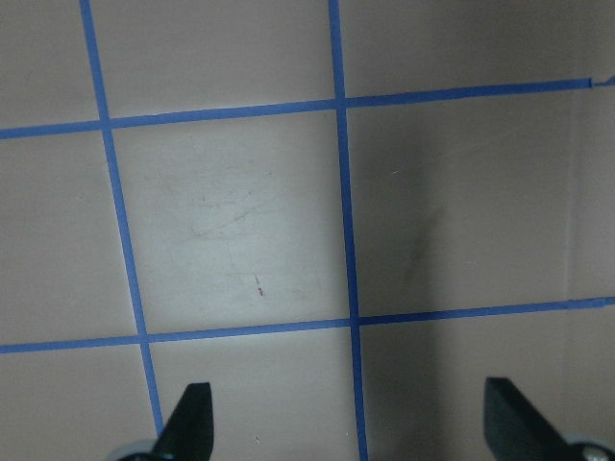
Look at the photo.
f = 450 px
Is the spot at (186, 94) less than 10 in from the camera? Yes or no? no
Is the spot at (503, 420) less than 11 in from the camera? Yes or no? yes
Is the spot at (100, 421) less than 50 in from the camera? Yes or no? yes
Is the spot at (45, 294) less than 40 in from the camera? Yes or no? yes
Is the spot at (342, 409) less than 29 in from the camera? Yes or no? yes
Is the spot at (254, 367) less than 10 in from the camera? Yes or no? no
